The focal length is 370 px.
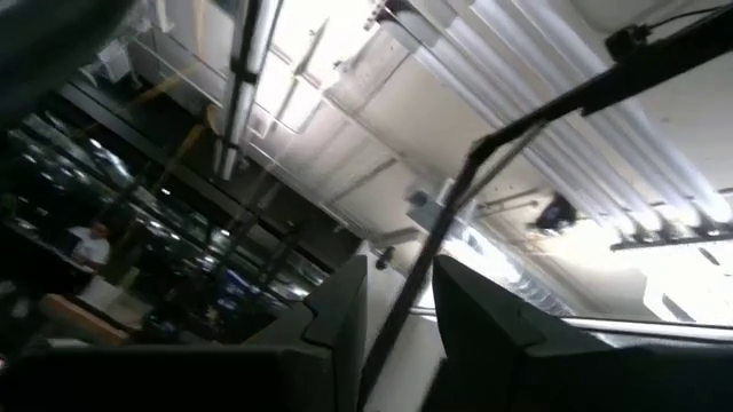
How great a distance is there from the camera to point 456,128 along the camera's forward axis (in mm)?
2412

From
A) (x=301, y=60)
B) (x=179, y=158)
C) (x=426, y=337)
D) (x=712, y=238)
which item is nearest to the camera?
(x=712, y=238)

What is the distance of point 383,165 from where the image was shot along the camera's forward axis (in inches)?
123.30

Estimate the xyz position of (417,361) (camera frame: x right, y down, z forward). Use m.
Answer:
(0.452, 1.415, 3.454)

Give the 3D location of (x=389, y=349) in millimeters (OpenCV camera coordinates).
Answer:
(46, 305, 807)

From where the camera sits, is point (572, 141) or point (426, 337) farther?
point (426, 337)

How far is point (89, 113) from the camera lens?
3808 millimetres

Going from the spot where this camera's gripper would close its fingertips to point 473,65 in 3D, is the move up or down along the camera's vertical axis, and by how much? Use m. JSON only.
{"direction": "up", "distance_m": 0.621}

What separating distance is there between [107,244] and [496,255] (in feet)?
12.19

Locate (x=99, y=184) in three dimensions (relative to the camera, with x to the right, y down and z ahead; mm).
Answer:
(-2777, -255, 3777)

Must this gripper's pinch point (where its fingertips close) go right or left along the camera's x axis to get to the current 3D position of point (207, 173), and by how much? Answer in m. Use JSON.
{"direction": "left", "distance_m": 1.796}

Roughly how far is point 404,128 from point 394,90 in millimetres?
334

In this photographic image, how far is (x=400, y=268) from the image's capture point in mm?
3934

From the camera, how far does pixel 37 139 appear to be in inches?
145.39

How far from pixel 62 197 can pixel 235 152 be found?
1.97 m

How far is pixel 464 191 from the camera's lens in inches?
34.46

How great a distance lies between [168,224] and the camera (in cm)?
388.5

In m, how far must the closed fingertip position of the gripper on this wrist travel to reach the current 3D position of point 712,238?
2.36

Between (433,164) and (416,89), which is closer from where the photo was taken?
(416,89)

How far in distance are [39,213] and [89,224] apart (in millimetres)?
443

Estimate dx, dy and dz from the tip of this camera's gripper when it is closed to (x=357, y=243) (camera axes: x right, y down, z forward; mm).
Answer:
(-140, 373, 4228)

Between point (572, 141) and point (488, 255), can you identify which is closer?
point (572, 141)

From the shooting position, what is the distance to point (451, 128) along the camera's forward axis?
95.71 inches

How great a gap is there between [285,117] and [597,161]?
2459mm

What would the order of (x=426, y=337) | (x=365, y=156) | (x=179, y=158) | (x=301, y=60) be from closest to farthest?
1. (x=301, y=60)
2. (x=365, y=156)
3. (x=426, y=337)
4. (x=179, y=158)

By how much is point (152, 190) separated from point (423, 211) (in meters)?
2.96

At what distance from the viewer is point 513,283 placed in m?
3.01
